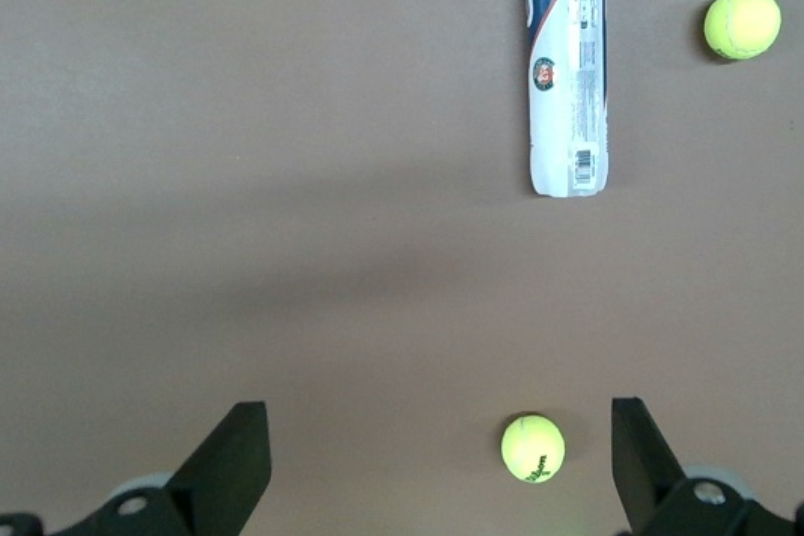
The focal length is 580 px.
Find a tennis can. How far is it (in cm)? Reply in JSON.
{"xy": [566, 82], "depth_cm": 53.0}
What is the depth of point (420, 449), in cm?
67.3
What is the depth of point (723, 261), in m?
0.632
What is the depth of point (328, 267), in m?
0.628
